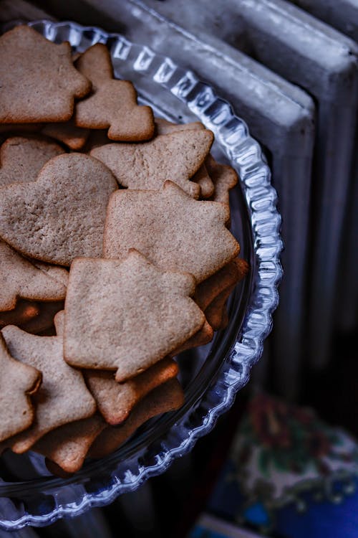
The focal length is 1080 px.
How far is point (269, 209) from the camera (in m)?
0.572
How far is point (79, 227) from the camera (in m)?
0.532
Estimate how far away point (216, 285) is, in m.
0.531
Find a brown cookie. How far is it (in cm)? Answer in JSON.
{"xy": [127, 315], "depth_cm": 50.7}
